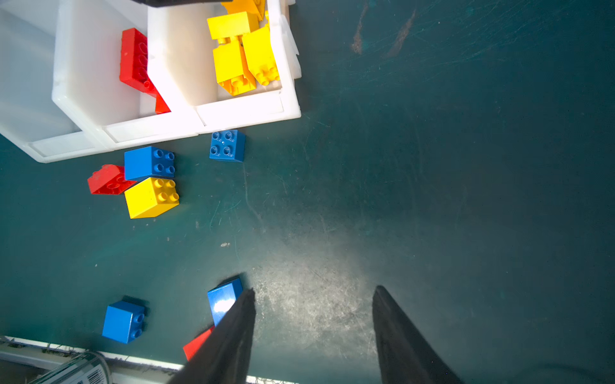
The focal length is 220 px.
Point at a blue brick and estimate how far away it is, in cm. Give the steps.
Location: (227, 140)
Endpoints: (211, 143), (244, 147)
Apparent span = √((244 − 211)² + (147 − 143)²) = 33 px
Actual span ≈ 3.8 cm
Depth = focal length × actual span / apparent span = 220 × 3.8 / 33 = 25.3 cm
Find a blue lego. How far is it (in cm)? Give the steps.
Location: (125, 315)
Endpoints: (105, 318), (141, 326)
Apparent span = √((141 − 105)² + (326 − 318)²) = 37 px
Actual span ≈ 4.2 cm
Depth = focal length × actual span / apparent span = 220 × 4.2 / 37 = 25.0 cm
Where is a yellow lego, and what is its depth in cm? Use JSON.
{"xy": [152, 196], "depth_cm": 24.2}
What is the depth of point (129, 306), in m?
0.259
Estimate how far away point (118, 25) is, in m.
0.274
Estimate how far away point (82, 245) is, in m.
0.291
